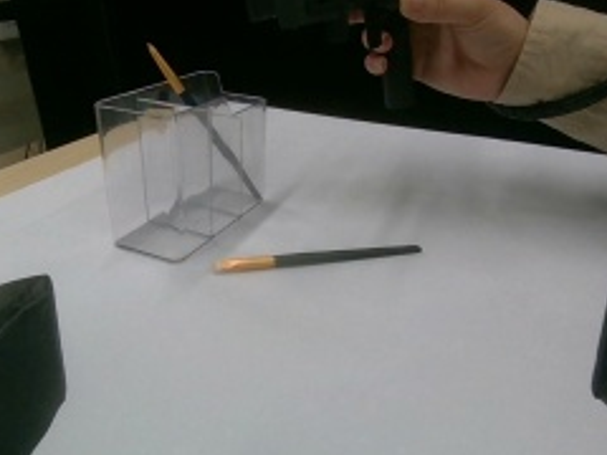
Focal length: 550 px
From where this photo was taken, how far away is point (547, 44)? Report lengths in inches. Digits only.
16.2
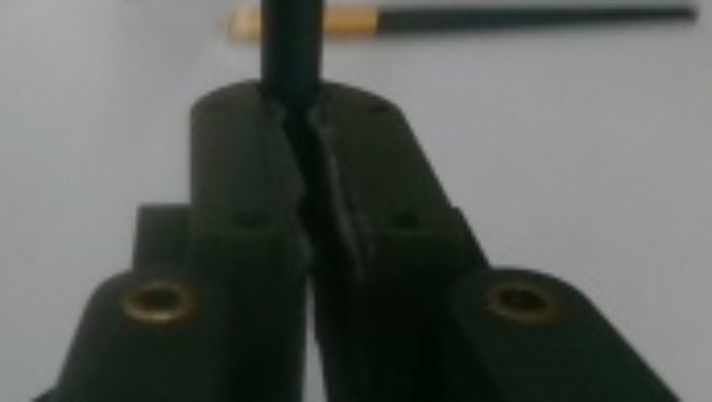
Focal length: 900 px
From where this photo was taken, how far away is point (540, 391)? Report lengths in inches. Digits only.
2.1
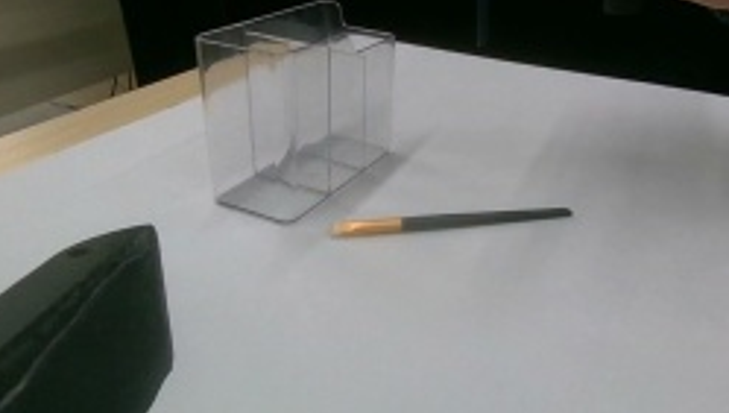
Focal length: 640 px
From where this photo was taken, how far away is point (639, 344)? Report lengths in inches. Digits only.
11.1
